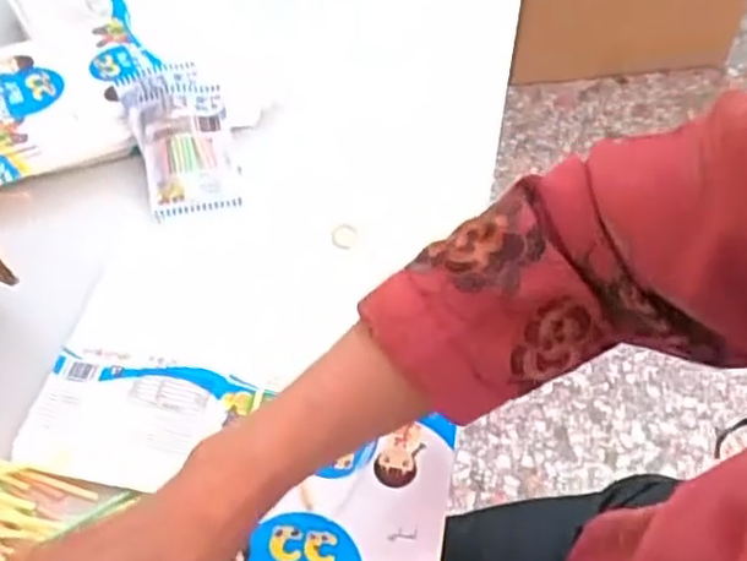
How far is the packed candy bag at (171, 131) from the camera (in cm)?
60.6
